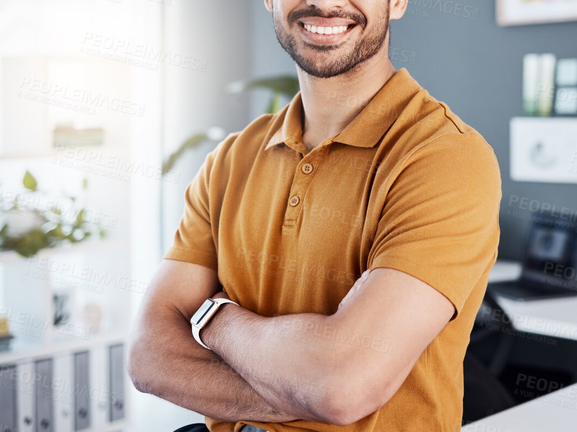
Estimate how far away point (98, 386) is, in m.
3.721
